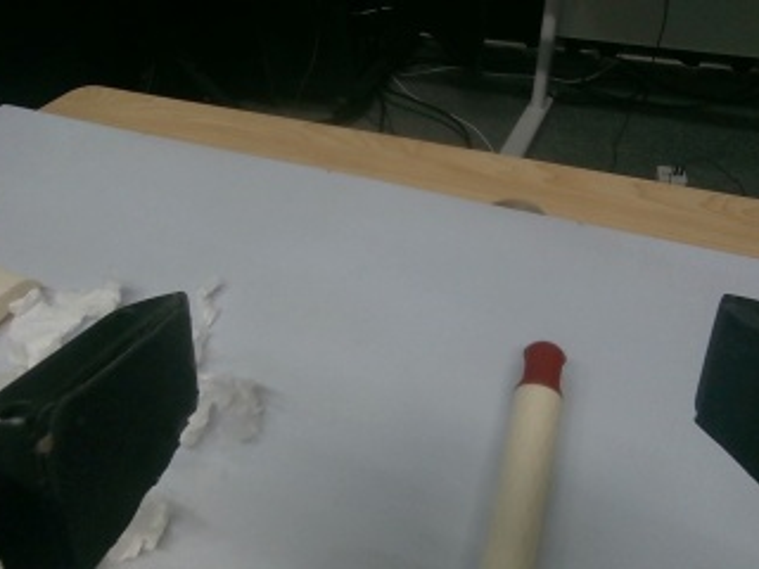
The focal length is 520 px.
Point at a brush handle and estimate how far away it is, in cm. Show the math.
Pixel: (527, 463)
Edges: (504, 452), (550, 462)
Apparent span = √((550 - 504)² + (462 - 452)²) = 47 px
Real span ≈ 2.1 cm
Depth = focal length · real span / apparent span = 520 · 2.1 / 47 = 23.2 cm
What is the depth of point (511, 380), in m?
0.274
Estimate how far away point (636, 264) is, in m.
0.328
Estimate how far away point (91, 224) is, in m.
0.392
